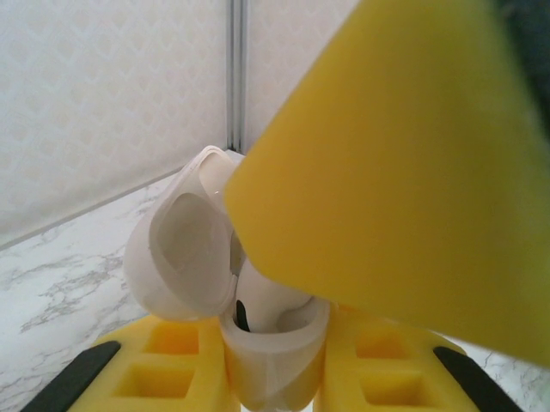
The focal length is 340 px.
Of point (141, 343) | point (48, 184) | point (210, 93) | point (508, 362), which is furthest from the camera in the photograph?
point (210, 93)

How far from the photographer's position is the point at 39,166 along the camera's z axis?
0.541 m

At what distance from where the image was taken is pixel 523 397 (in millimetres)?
373

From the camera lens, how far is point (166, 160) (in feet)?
2.504

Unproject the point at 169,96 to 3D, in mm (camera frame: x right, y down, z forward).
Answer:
(-216, -229, 704)

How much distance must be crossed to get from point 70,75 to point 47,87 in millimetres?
39

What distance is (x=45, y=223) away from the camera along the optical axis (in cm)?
57.7

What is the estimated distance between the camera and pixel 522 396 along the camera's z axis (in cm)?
37.4

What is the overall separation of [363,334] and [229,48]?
32.60 inches

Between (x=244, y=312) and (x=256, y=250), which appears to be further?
(x=244, y=312)

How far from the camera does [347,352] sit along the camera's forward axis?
2.44 inches

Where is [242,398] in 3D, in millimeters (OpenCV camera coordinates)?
(-6, 39, 67)

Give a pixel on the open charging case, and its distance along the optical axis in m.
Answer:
(185, 249), 0.064 m

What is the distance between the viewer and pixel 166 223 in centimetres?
6.4

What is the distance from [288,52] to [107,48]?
0.369 m

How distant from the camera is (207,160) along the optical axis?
0.088m

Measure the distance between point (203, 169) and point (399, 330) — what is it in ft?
0.191

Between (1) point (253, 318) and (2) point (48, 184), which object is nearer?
(1) point (253, 318)
